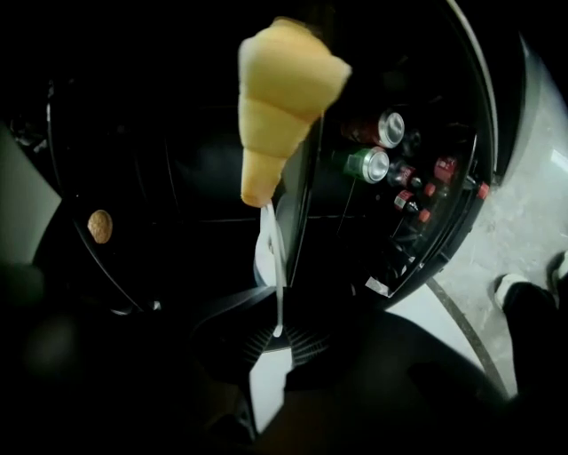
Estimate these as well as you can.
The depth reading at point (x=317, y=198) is 14.2 inches.
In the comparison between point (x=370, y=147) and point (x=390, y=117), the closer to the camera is point (x=390, y=117).
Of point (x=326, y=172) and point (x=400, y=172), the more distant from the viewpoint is point (x=326, y=172).
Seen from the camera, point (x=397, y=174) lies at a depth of 8.1 inches.
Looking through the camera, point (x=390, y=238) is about 14.0 inches away.
